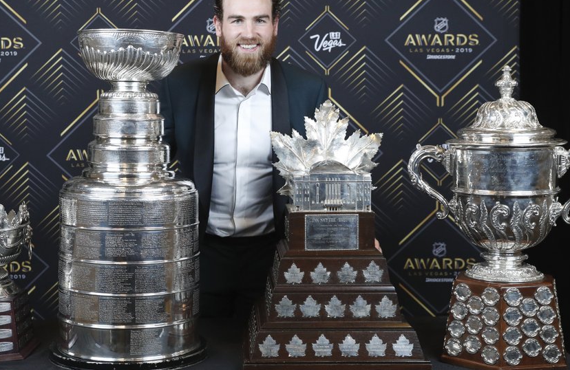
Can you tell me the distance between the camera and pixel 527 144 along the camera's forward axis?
224 cm

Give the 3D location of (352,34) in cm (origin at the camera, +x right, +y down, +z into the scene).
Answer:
(37, -82, 410)

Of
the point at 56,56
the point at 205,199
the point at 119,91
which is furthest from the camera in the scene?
the point at 56,56

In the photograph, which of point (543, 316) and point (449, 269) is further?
point (449, 269)

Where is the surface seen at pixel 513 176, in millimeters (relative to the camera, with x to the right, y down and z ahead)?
(676, -26, 2258)

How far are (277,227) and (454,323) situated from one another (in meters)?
0.96

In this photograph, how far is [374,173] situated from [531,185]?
1922 mm

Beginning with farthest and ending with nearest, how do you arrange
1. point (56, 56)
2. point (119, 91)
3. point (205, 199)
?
point (56, 56) > point (205, 199) > point (119, 91)

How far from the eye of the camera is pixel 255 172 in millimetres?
3132

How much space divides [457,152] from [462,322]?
0.52 meters

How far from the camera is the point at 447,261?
4.27 meters

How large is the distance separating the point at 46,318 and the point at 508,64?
2914mm

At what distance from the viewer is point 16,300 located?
2.33m

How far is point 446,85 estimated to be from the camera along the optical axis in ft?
13.6

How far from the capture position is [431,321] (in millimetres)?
2746

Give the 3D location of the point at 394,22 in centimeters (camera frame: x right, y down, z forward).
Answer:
(59, -88, 410)

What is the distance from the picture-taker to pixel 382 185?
4.21m

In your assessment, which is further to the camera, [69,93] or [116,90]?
[69,93]

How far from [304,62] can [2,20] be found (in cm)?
164

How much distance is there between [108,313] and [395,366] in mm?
850

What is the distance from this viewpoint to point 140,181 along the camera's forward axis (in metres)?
2.22

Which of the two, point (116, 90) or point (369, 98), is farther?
point (369, 98)

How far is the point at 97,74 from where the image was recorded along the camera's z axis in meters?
2.28
